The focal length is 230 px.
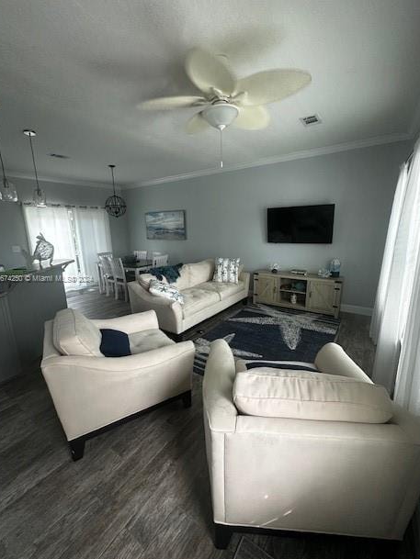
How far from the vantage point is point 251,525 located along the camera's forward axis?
1.05m

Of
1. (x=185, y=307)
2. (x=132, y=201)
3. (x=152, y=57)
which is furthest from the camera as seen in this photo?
(x=132, y=201)

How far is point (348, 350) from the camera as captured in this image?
279cm

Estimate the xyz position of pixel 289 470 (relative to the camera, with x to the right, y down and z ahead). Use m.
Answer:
(0.31, 0.75, 0.93)

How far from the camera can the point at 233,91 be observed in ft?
4.98

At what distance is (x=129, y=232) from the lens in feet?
22.6

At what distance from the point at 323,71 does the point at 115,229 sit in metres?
5.91

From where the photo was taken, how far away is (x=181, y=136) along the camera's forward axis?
302cm

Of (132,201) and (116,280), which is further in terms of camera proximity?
(132,201)

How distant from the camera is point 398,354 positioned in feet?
6.68

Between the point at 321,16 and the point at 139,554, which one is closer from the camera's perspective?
the point at 139,554

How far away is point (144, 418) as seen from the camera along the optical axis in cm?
187

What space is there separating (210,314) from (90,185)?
15.7ft

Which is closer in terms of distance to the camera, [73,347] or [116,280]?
[73,347]

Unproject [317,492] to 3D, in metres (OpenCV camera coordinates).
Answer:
(0.43, 0.86, 0.95)

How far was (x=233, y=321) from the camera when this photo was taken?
3604 millimetres

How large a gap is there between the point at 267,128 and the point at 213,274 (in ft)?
8.13

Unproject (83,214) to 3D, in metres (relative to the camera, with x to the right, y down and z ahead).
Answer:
(-3.14, -1.62, 5.75)

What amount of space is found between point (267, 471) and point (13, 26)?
8.65 ft

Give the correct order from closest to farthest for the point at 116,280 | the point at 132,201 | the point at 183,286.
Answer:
1. the point at 183,286
2. the point at 116,280
3. the point at 132,201

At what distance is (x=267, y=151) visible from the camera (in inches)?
150

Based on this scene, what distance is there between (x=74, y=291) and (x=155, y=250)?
2.22m

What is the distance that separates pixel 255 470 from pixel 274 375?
373mm
